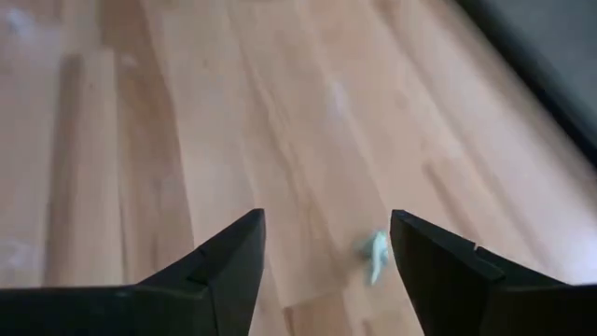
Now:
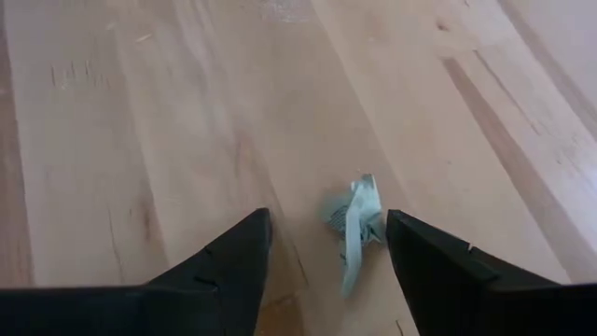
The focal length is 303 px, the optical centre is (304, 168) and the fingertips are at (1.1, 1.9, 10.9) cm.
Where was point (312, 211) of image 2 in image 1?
[348, 247]
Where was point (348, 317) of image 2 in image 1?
[372, 304]
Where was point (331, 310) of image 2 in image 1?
[362, 300]
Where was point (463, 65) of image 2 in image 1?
[438, 173]
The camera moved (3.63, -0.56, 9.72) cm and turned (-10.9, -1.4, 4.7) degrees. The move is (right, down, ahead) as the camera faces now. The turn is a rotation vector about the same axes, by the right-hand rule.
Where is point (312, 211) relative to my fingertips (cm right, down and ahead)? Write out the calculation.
In image 1: (348, 247)
Lens distortion: small
With the camera's turn undone = (348, 247) rotated by (10.9, 1.4, -4.7) degrees = (358, 184)
Disparity in x = 358 - 312 = 46 px
Pixels from centre = 358 - 304 = 54 px
Depth = (focal length * move right - pixels from centre * move ahead) / disparity = (303 * 3.63 - 54 * 9.72) / 46 = (1099.89 - 524.88) / 46 = 575.01 / 46 = 12.5 cm
Right of the camera = (x - centre x) * depth / focal length = (312 - 304) * 12.5 / 303 = 0.3 cm
Down from the camera = (y - centre y) * depth / focal length = (211 - 168) * 12.5 / 303 = 1.8 cm
Offset = (right, down, depth) - fingertips = (0.3, 1.8, 12.5) - (1.1, 1.9, 10.9) = (-0.8, -0.1, 1.6) cm
Would closing now pinch that exact spot? no
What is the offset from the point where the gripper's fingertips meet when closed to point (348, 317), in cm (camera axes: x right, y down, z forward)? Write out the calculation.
In image 1: (372, 304)
Lens distortion: small
With the camera's turn undone = (372, 304) rotated by (10.9, 1.4, -4.7) degrees = (383, 234)
Disparity in y = 234 - 317 = -83 px
Pixels from centre = 234 - 168 = 66 px
Depth = (focal length * move down - pixels from centre * move ahead) / disparity = (303 * (-0.56) - 66 * 9.72) / (-83) = (-169.68 - 641.52) / (-83) = -811.2 / (-83) = 9.8 cm
Right of the camera = (x - centre x) * depth / focal length = (348 - 304) * 9.8 / 303 = 1.4 cm
Down from the camera = (y - centre y) * depth / focal length = (317 - 168) * 9.8 / 303 = 4.8 cm
Offset = (right, down, depth) - fingertips = (1.4, 4.8, 9.8) - (1.1, 1.9, 10.9) = (0.3, 2.9, -1.1) cm
Would closing now pinch that exact spot? no
